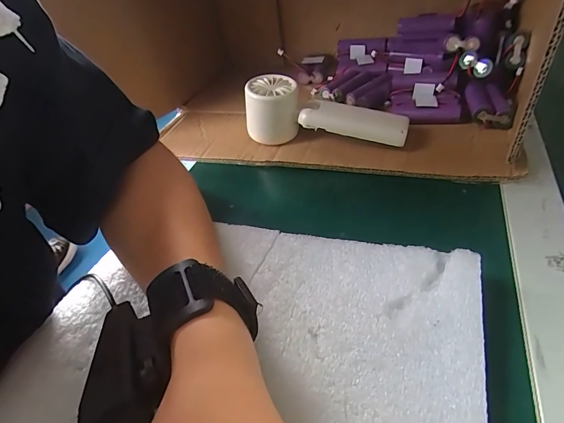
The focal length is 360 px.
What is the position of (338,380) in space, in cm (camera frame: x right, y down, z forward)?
(3.1, 9.1, 19.3)

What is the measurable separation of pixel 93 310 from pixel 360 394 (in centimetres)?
18.6

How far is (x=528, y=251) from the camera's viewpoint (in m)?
0.245

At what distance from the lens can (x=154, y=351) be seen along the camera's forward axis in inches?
6.81

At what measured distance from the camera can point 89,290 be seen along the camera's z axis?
267 millimetres

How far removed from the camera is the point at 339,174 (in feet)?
1.192

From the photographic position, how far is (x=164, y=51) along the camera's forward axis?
0.599 metres

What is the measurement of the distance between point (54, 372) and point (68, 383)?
0.043ft

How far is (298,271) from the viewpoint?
24.8cm

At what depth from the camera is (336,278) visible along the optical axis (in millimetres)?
238

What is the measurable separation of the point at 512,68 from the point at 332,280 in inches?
12.34

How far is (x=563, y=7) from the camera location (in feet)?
0.710

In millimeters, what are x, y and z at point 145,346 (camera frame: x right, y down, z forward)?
(-67, 67, 176)

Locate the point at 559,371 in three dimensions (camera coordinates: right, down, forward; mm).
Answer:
(149, 86, 191)

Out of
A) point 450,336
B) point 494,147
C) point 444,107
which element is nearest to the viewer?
point 450,336

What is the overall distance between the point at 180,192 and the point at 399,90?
0.909 feet

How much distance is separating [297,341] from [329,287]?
42 millimetres

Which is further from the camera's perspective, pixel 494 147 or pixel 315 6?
pixel 315 6

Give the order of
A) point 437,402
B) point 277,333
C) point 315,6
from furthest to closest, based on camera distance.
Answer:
point 315,6
point 277,333
point 437,402

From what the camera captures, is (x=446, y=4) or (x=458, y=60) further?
(x=446, y=4)

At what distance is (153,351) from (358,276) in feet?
0.435

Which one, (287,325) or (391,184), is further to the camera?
(391,184)

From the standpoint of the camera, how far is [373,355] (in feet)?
0.651
